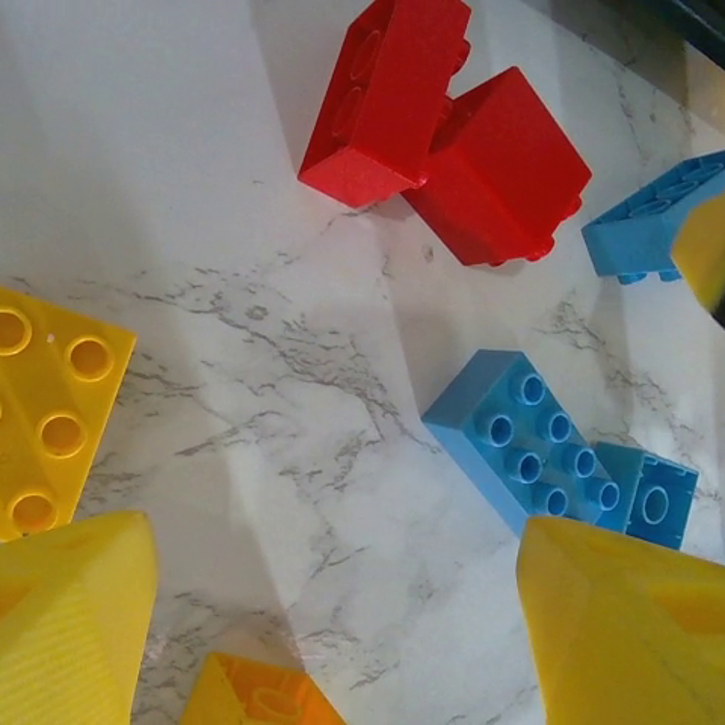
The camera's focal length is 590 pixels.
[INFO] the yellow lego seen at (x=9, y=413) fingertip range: 7 centimeters
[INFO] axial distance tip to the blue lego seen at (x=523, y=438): 7 centimeters
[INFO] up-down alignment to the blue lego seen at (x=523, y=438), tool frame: 3 centimeters down
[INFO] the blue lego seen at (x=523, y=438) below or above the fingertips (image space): above
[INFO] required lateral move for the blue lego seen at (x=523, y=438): right
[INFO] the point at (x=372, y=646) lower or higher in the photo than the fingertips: lower
